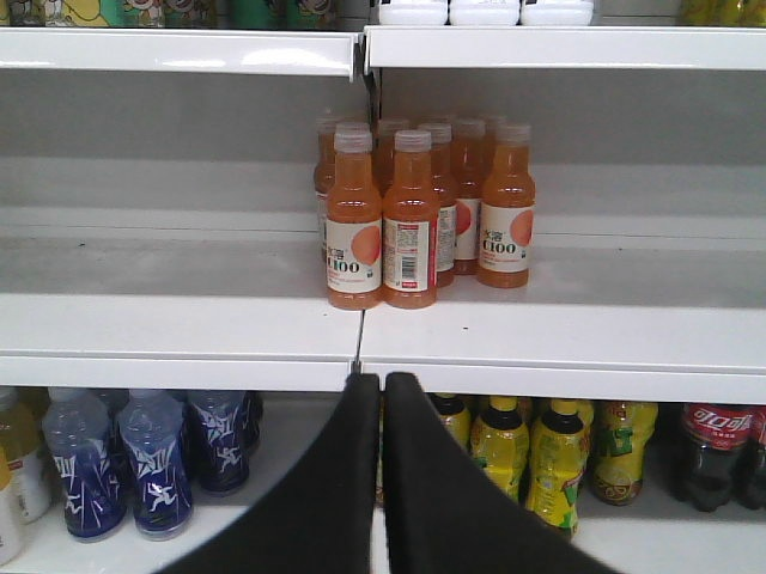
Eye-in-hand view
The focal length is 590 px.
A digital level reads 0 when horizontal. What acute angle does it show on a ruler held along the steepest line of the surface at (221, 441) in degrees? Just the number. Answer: 88
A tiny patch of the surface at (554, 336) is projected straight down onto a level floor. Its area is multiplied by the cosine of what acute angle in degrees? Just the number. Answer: 0
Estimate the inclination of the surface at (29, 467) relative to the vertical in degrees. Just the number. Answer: 3
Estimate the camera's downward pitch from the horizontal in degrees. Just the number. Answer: 25
